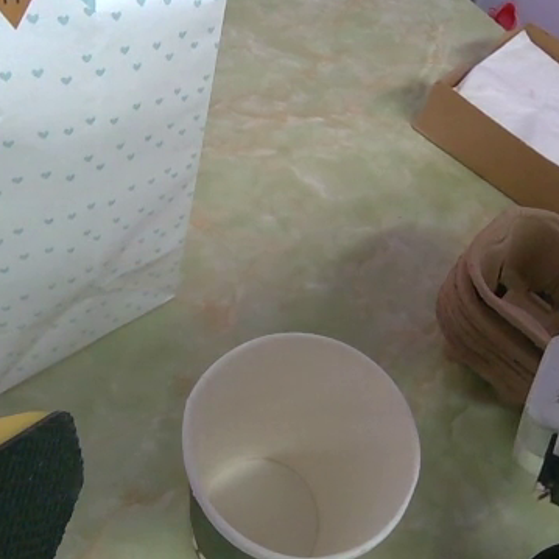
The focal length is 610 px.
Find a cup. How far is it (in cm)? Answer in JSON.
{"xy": [302, 458], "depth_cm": 31.4}
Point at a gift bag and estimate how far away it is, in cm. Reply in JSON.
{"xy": [53, 123], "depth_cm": 21.3}
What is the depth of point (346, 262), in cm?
43.5
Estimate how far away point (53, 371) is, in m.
0.32
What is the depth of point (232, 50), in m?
0.57
